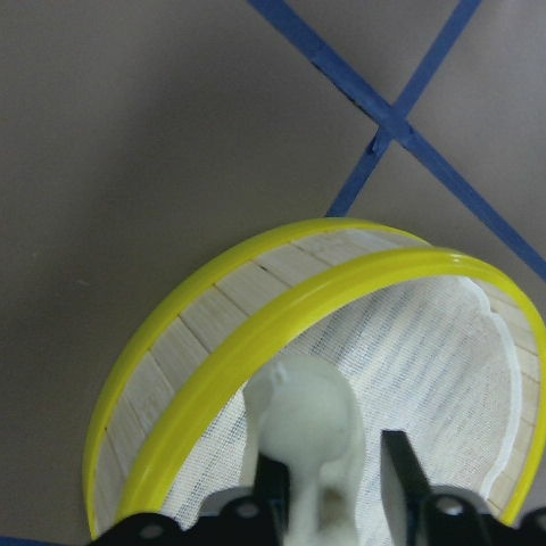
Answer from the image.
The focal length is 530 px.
How much space is there between your fingertips and the bun at 302,427? No need to be exact. Write numbers in words.
Two centimetres

